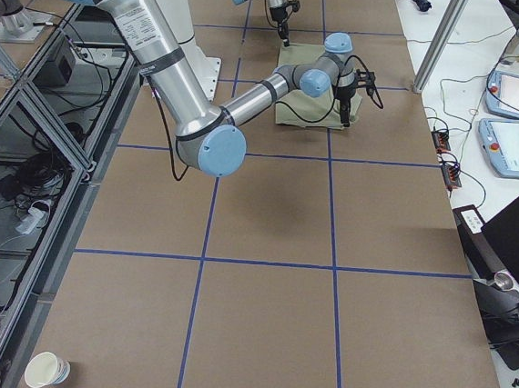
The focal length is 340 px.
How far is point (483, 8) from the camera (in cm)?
200.6
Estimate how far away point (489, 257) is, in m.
1.056
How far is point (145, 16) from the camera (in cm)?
60.0
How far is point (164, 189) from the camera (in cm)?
115.8
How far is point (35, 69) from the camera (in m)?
1.613
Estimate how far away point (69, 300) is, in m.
0.952
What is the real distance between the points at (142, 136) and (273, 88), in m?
0.602
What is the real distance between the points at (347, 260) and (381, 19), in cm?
133.4
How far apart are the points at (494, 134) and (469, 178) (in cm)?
26.5
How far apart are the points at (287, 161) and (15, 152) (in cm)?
190.4
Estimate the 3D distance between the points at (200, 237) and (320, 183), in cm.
44.6
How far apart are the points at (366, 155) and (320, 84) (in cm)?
43.7
